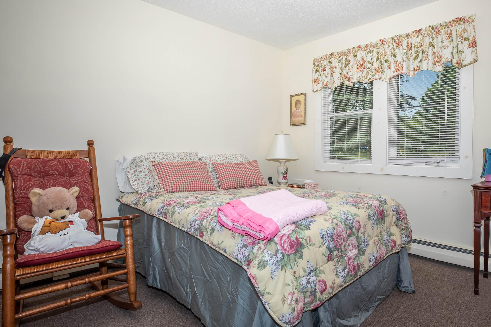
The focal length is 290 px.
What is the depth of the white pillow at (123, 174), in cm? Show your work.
Edge pixels: (121, 156), (126, 192)
True size ≈ 33.7 cm
Size in pixels = √((126 − 121)² + (192 − 156)²) = 36 px
Distance from the camera = focal length × true size ÷ size in pixels = 290 × 33.7 ÷ 36 = 271.5 cm
